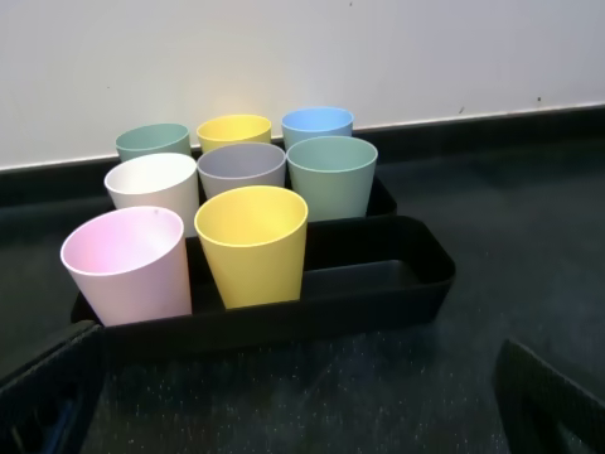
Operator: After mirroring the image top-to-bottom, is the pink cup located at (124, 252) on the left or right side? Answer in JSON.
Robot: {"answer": "left"}
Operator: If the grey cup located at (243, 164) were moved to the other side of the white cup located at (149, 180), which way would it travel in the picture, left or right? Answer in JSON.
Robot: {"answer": "left"}
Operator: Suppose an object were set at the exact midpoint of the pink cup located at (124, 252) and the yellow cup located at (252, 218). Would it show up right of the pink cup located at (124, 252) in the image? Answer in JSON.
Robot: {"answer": "yes"}
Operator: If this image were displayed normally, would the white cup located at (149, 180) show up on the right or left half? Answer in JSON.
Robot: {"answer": "left"}
